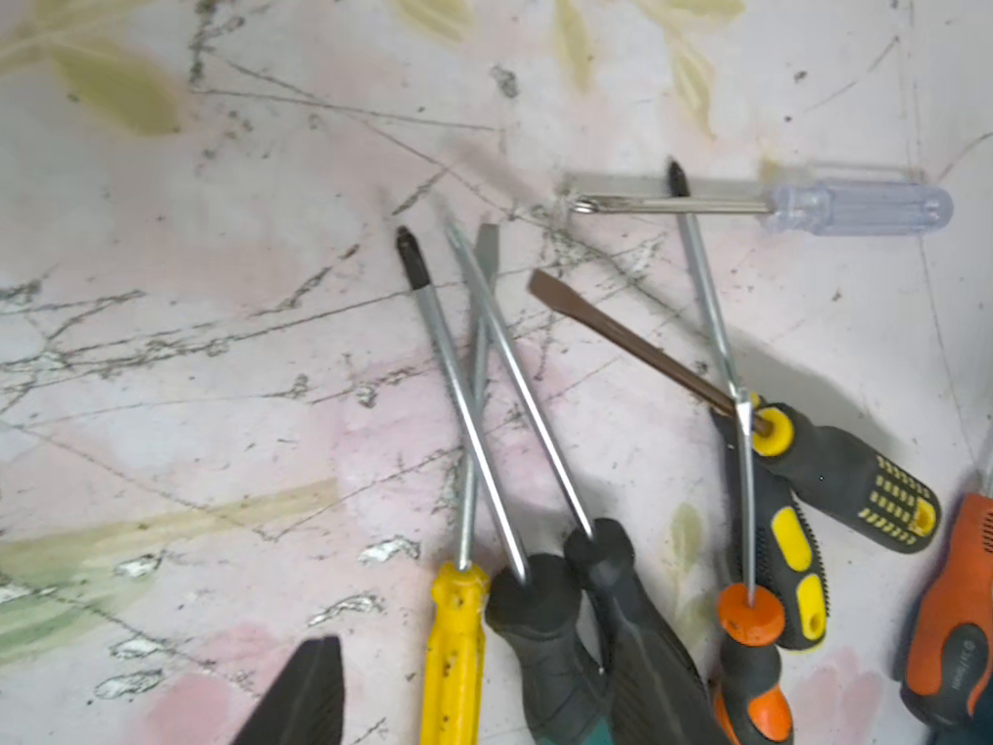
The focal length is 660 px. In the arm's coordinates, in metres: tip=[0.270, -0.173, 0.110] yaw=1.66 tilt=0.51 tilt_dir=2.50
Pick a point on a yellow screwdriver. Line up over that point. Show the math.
Yellow screwdriver: pixel (454, 649)
Where the gripper would land: (361, 464)
Gap right in the picture: about 0.023 m
Gap up in the picture: about -0.049 m
Picture right, in the arm's axes = (cos(yaw), sin(yaw)) = (cos(1.66), sin(1.66)) = (-0.089, 0.996)
Picture up, in the arm's axes = (-sin(yaw), cos(yaw)) = (-0.996, -0.089)
Move = gap right * picture right + gap up * picture up = 0.023 * (-0.089, 0.996) + (-0.049) * (-0.996, -0.089) = (0.047, 0.027) m
Target = tip + move = (0.270, -0.173) + (0.047, 0.027) = (0.317, -0.146) m
Distance to move = sqrt(0.047^2 + 0.027^2) = 0.054 m
Lined up before moving (within 0.02 m)? 0.054 >= 0.02, so no
